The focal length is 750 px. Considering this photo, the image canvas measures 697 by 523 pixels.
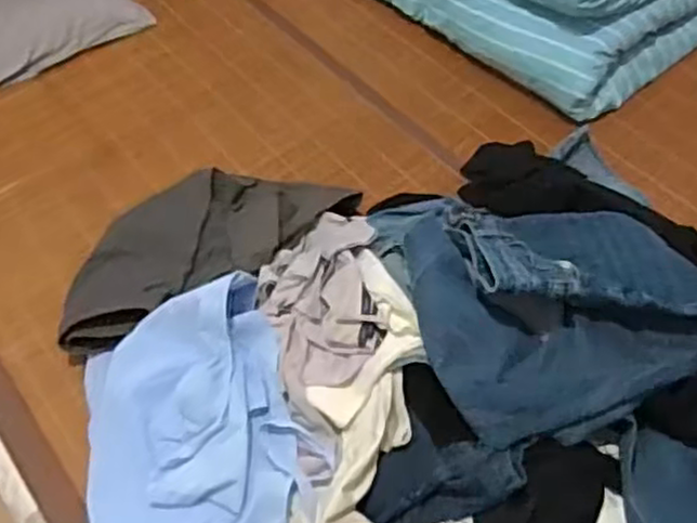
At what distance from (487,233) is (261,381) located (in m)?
0.34

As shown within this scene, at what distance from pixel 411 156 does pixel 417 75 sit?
0.21 m

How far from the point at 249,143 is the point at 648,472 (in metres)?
0.86

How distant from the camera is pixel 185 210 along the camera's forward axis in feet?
3.83

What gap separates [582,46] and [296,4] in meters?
0.64

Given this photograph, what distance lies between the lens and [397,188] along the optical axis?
1.25m

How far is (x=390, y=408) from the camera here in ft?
2.99

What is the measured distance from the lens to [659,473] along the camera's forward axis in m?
0.87

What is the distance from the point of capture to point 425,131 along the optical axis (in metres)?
1.33

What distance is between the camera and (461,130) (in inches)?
51.36

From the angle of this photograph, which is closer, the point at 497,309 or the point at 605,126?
the point at 497,309

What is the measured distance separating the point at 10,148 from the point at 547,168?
94.9 cm

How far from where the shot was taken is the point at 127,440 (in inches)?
37.92

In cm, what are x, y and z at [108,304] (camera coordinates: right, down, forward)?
(-32.1, 5.6, 107.5)

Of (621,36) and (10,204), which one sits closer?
(621,36)

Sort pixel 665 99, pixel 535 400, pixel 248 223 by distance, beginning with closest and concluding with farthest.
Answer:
pixel 535 400
pixel 248 223
pixel 665 99

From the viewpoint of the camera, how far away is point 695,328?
888 mm

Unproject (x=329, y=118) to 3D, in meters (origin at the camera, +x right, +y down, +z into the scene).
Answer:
(-0.033, -0.265, 1.392)

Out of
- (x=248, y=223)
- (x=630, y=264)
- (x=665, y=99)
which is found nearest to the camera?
(x=630, y=264)

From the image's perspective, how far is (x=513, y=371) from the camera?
871 mm

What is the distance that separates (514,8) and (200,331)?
742 mm

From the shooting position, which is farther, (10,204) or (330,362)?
(10,204)

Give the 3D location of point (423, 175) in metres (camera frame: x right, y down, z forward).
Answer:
(0.127, -0.144, 1.254)
